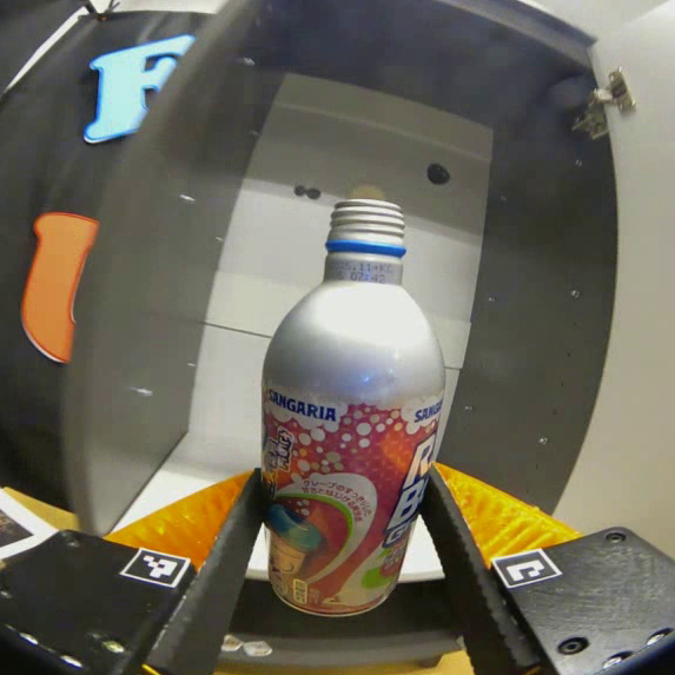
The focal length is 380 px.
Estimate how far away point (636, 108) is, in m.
0.212
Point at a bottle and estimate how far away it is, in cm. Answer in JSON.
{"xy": [353, 370], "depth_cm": 9.6}
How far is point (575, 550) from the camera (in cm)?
6.5
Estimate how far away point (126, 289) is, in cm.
19.4
